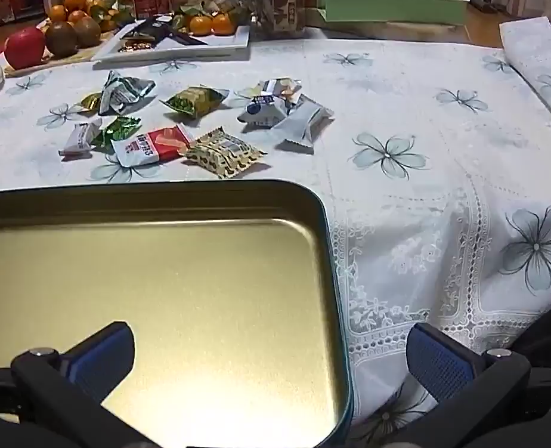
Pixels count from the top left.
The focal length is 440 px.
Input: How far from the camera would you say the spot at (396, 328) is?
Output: Its depth is about 27.7 cm.
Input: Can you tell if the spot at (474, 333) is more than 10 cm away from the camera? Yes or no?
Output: yes
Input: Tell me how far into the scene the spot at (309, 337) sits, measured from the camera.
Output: Approximately 25.6 cm.
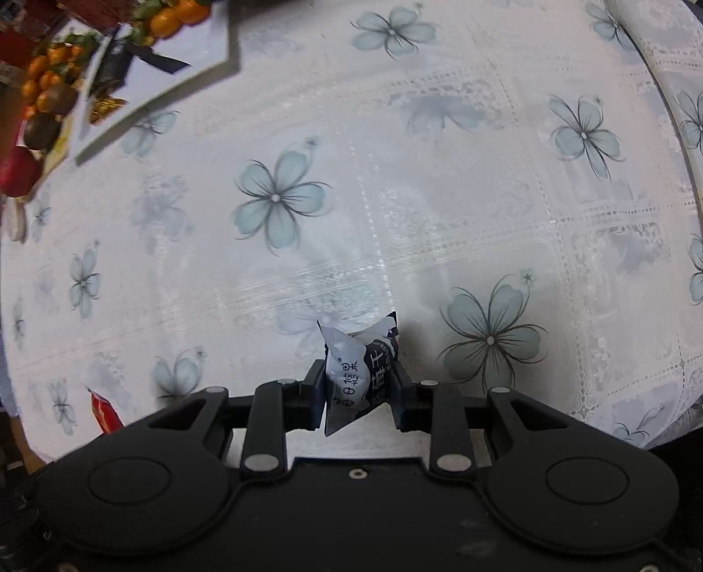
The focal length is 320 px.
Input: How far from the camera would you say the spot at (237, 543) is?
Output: Its depth is about 3.5 cm.
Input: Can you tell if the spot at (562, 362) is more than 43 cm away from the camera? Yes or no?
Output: no
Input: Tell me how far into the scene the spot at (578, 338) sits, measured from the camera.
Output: Approximately 19.2 cm.
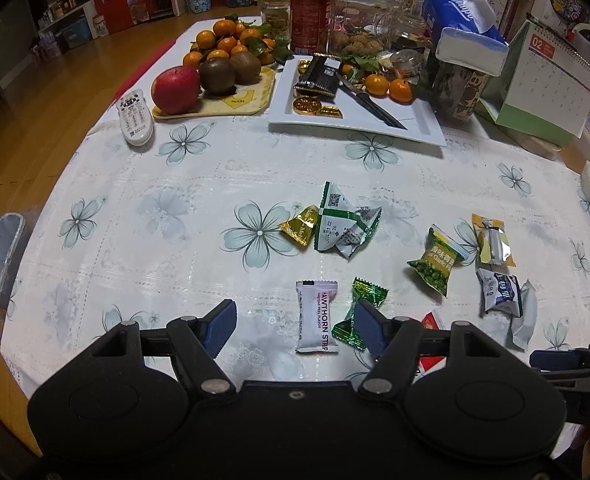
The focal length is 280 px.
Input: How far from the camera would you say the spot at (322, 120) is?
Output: Its depth is about 33.4 cm.
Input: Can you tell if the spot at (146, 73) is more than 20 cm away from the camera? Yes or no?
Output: yes
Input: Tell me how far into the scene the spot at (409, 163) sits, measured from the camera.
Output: Approximately 33.0 cm.
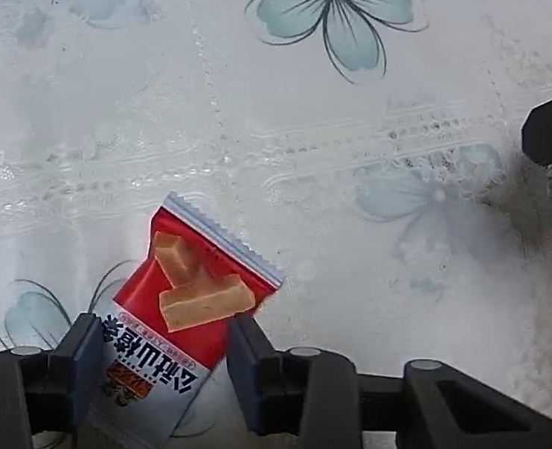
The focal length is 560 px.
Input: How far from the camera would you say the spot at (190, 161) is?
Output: Its depth is about 19.7 cm.
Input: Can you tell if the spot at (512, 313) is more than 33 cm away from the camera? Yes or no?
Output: no
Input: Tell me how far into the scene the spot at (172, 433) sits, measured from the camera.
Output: Approximately 17.6 cm.
